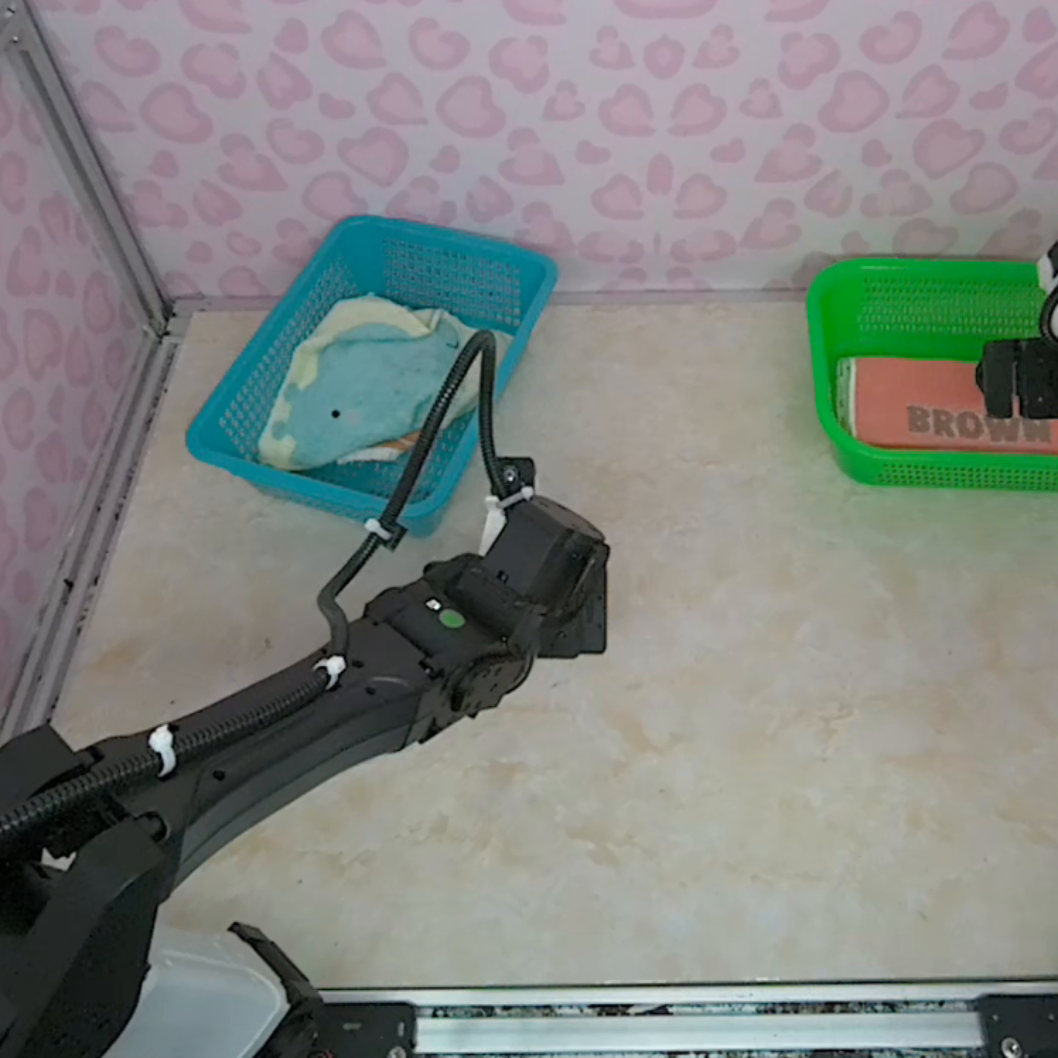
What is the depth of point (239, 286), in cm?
125.1
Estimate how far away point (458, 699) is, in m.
0.605
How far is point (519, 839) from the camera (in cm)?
85.2
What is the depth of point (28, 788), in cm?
43.9
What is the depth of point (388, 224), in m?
1.181
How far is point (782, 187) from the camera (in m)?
1.147
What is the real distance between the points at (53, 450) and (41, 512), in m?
0.063
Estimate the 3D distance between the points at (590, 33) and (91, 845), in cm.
81.9
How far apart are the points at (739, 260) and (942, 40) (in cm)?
32.5
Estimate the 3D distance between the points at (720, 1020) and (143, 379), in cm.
89.8
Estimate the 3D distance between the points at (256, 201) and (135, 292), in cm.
19.1
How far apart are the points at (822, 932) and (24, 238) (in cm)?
94.2
